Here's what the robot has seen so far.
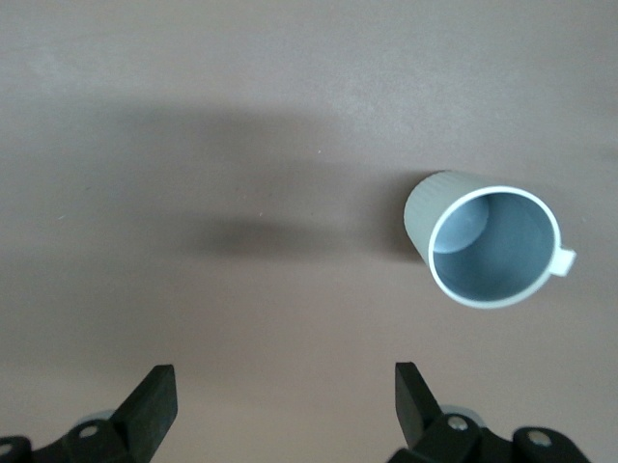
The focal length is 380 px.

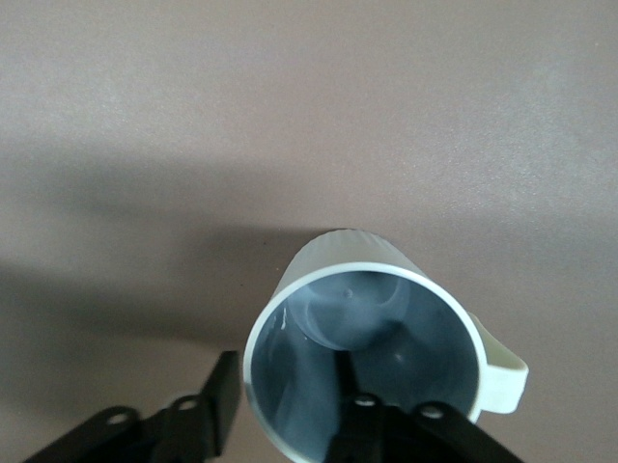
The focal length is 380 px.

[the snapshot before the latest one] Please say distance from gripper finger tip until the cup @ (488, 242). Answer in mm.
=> The straight-line distance between the gripper tips and the cup @ (488, 242) is 221 millimeters.
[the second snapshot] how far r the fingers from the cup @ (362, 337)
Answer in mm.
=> From the fingertips, the distance to the cup @ (362, 337) comes to 64 millimeters.
